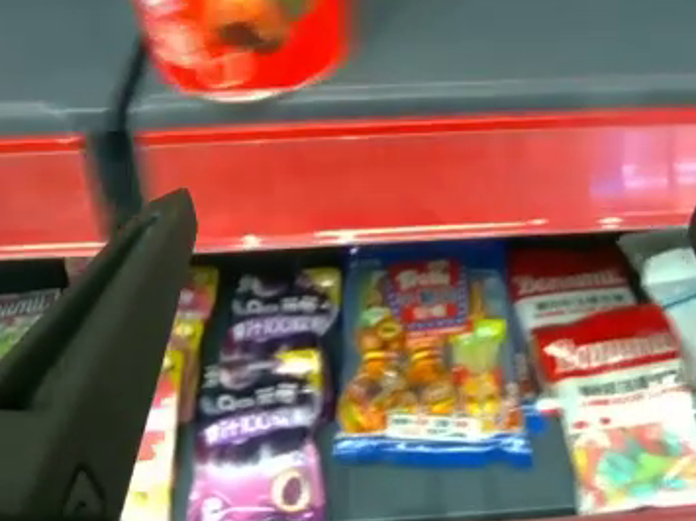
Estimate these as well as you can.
The snack packets near column 430, row 361 appears at a camera distance of 55.9 centimeters.
Of pixel column 53, row 112 and pixel column 30, row 461, the one nearer the lens is pixel column 30, row 461.
The estimated depth of pixel column 393, row 159 from the camera is 19.8 centimeters.
The range from the camera to pixel column 526, row 498 is 51.0 centimeters.
Comparing pixel column 2, row 177 and pixel column 551, row 375, the more distant object is pixel column 551, row 375.
